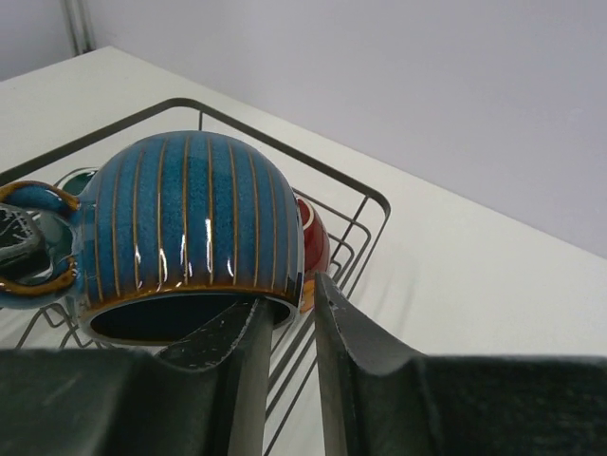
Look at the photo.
If you kept only the pixel columns with index above width / 2, would the dark-blue striped cup seen at (186, 223) still be visible?
a) yes
b) no
=> b
Someone directly in front of the camera, looking back at it, wants to face the dark-blue striped cup seen at (186, 223). Should they turn right or left?
a) left
b) right
=> b
If the camera's view of one object were obstructed by the other after lining them up, which would be getting obstructed, the red cup seen at (317, 244) or the dark-blue striped cup seen at (186, 223)?
a) the red cup
b) the dark-blue striped cup
=> a
To bring the camera into contact with one of the red cup seen at (317, 244) or the dark-blue striped cup seen at (186, 223), which needs less travel?
a) the dark-blue striped cup
b) the red cup
=> a
